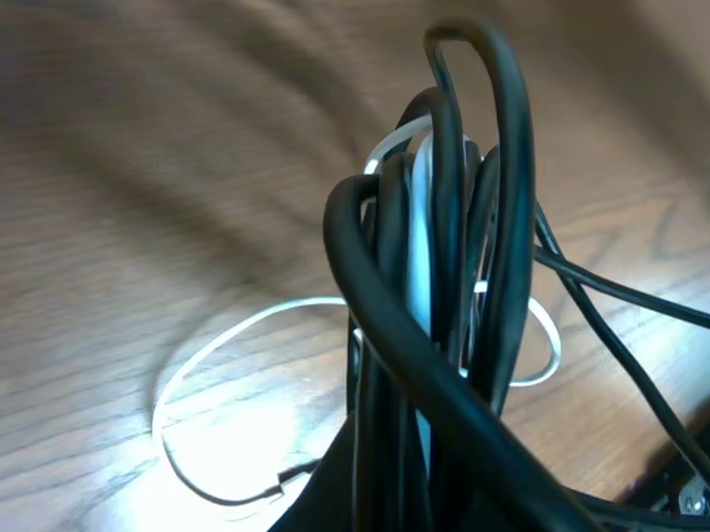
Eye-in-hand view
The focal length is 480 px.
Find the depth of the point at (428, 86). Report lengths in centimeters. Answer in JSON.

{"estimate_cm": 28.3}

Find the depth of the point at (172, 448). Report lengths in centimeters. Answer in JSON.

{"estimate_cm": 22.3}

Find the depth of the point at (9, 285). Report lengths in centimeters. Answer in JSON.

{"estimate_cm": 20.0}

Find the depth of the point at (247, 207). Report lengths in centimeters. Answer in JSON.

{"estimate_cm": 23.8}

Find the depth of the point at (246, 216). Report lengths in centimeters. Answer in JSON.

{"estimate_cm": 23.8}

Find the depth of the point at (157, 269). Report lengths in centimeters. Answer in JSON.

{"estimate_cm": 22.2}

